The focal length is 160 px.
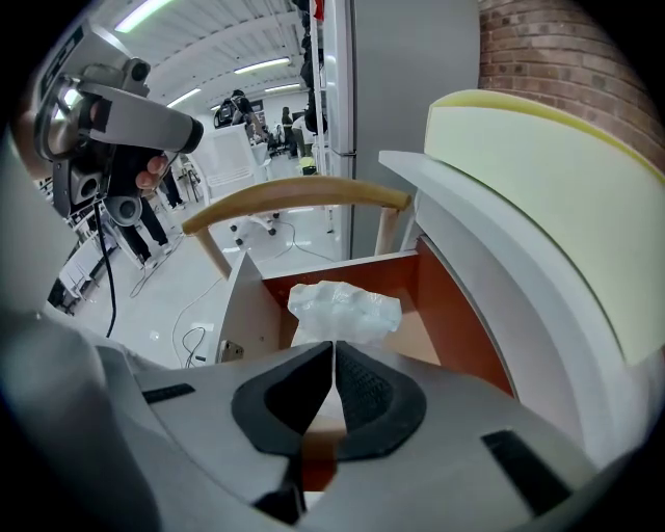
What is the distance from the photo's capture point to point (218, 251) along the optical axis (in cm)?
27.7

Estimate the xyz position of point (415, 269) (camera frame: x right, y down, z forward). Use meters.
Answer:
(0.149, 0.009, 0.272)

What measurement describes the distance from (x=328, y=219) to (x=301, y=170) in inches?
57.07

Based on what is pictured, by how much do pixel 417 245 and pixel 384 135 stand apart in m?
0.460

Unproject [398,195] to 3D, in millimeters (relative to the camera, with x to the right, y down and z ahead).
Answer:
(96, -103, 215)

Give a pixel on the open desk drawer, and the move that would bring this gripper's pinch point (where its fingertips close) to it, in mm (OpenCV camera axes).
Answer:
(461, 316), offset (167, 12, 54)

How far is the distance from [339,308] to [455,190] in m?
0.118

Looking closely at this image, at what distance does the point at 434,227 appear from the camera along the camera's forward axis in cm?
17.7

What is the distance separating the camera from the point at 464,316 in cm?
15.5

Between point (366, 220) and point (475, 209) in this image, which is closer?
point (475, 209)

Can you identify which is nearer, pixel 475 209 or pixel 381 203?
pixel 475 209

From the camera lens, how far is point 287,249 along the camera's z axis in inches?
48.59

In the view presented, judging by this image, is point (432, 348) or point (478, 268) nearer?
point (478, 268)

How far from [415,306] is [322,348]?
0.843 ft

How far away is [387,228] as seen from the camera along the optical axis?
10.24 inches

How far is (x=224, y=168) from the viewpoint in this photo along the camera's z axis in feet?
2.845

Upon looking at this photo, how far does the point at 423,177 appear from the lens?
0.329 feet

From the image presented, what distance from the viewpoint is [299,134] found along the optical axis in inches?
95.22
